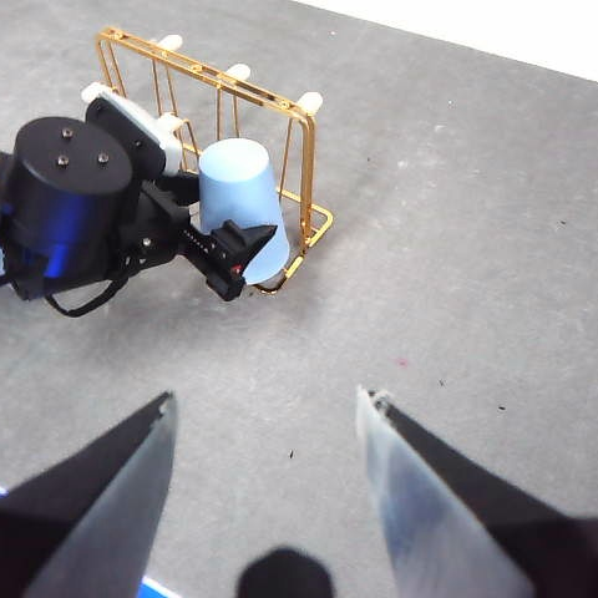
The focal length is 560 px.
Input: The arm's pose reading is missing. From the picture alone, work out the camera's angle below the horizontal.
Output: approx. 56°
